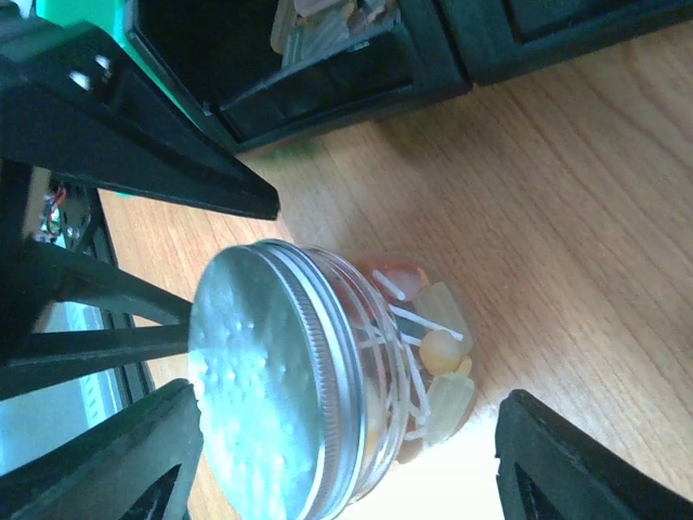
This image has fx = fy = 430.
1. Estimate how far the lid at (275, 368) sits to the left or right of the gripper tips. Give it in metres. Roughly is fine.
0.02 meters left
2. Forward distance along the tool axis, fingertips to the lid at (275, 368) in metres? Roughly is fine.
approximately 0.02 meters
